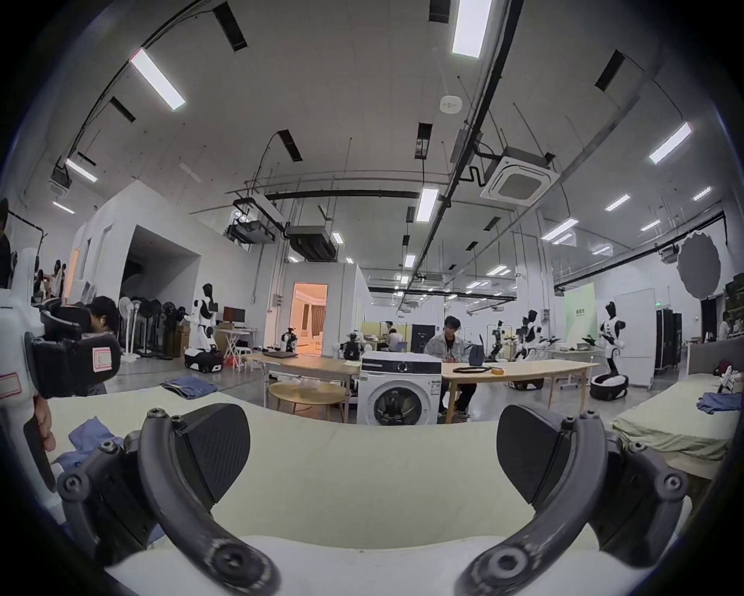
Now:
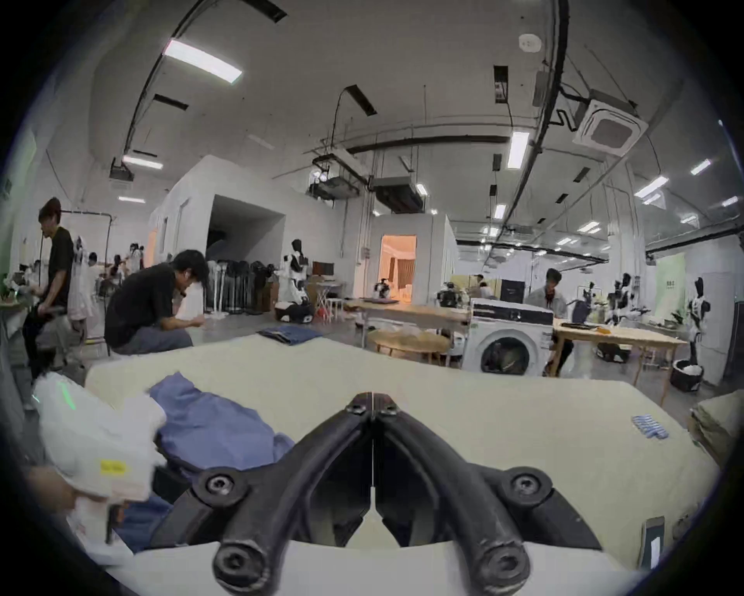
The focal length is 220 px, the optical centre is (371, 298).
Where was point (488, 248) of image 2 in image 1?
[401, 294]
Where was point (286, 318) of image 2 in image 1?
[195, 366]
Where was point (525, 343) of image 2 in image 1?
[415, 392]
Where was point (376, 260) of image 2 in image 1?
[287, 308]
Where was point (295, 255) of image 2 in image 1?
[206, 300]
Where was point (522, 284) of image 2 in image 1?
[433, 328]
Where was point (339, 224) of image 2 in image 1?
[253, 270]
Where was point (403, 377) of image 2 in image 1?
[284, 432]
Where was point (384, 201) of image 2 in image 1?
[297, 249]
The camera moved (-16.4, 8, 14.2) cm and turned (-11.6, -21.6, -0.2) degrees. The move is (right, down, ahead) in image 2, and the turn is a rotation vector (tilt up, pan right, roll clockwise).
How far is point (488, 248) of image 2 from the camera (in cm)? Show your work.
Match in image 1: (401, 294)
Lens distortion: too large to triangulate
Depth ≈ 829.1 cm
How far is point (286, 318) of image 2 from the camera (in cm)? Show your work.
Match in image 1: (195, 366)
Lens distortion: too large to triangulate
Depth ≈ 380.1 cm
